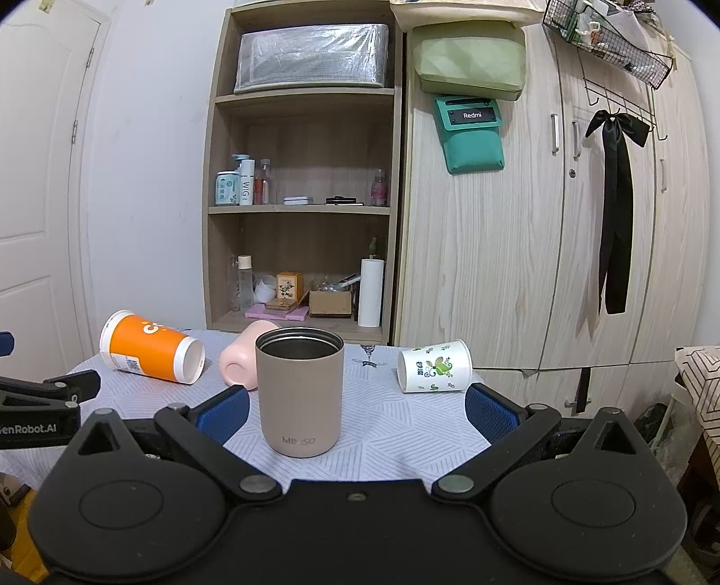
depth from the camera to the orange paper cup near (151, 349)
35.4 centimetres
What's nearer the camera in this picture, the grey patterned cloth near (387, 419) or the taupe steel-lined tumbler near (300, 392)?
the taupe steel-lined tumbler
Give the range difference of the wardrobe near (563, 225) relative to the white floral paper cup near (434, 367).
28.8 centimetres
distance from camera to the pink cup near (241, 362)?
36.3 centimetres
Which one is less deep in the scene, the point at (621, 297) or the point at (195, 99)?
the point at (621, 297)
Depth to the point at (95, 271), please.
116.3 centimetres
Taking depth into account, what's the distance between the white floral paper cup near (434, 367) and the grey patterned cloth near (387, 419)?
8.5 centimetres
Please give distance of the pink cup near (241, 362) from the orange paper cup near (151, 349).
12.2 centimetres
